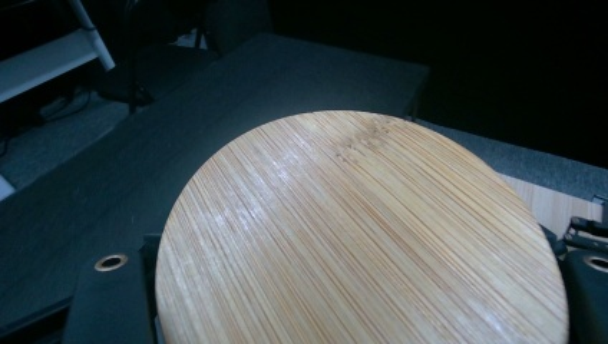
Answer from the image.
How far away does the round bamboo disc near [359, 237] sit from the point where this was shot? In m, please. about 0.067 m
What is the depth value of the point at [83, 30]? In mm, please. about 1735 mm
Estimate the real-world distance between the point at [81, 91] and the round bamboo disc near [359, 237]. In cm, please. about 261.3 cm
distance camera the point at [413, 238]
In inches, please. about 2.6 in
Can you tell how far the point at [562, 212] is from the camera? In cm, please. about 45.2 cm
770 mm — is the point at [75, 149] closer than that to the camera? no
